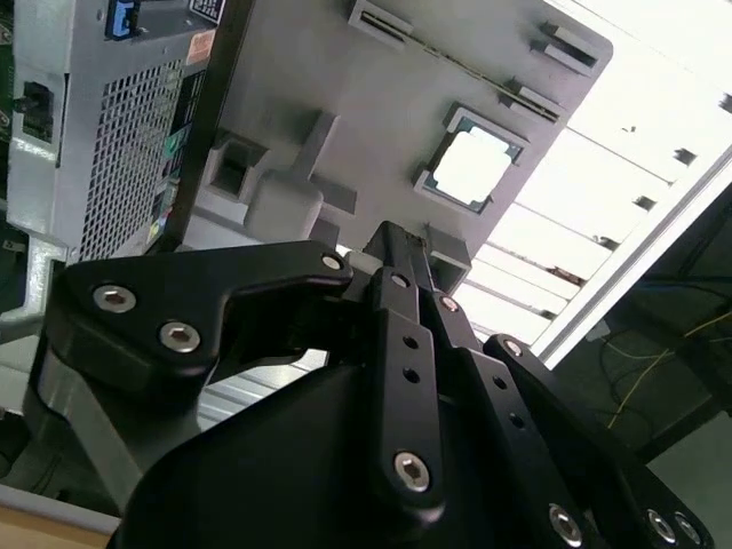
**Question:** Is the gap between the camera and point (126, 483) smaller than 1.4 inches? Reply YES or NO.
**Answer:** NO

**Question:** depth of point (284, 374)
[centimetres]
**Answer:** 44.9 centimetres

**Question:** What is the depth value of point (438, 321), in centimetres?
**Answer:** 11.7 centimetres

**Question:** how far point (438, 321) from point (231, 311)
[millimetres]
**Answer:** 54 millimetres

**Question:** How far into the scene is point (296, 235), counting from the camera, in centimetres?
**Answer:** 20.3 centimetres

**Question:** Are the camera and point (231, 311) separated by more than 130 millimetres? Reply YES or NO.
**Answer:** NO

